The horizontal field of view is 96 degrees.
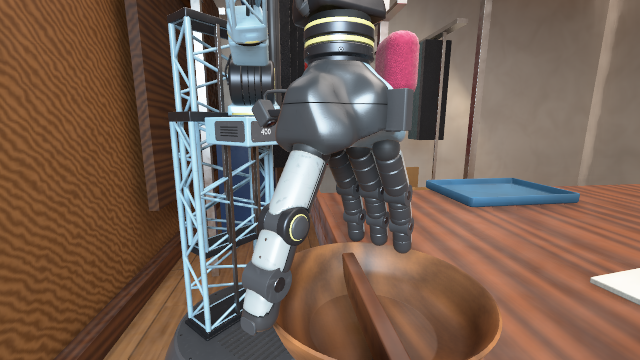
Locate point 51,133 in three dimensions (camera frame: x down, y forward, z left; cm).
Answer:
(-18.2, 112.8, 105.2)

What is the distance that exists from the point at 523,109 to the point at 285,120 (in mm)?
5221

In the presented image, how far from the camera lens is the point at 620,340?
265 millimetres

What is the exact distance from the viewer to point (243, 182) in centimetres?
115.3

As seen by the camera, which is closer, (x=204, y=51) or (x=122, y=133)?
(x=204, y=51)

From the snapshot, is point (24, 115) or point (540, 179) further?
point (540, 179)

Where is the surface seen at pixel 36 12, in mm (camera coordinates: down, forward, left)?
(-623, 1072, 1055)

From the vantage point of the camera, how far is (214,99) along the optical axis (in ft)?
10.62

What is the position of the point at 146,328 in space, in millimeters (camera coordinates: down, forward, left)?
(756, 1465, 883)

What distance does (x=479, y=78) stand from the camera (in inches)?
75.74

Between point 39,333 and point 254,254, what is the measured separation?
54.77 inches

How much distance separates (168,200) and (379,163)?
1.94 m

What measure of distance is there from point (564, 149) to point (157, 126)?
219.59 inches

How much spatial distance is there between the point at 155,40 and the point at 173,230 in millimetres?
1397

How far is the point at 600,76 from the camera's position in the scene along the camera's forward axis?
446.7 cm

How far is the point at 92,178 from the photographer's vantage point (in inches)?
53.67

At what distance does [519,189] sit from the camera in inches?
33.41

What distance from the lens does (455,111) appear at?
164.95 inches

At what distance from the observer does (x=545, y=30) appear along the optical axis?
4124 mm

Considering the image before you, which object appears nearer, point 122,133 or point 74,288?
point 74,288

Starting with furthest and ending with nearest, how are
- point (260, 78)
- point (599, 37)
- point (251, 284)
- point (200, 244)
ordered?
1. point (599, 37)
2. point (200, 244)
3. point (260, 78)
4. point (251, 284)

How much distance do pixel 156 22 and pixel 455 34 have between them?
3.77 meters

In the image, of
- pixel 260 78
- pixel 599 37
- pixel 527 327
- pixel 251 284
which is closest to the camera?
pixel 251 284
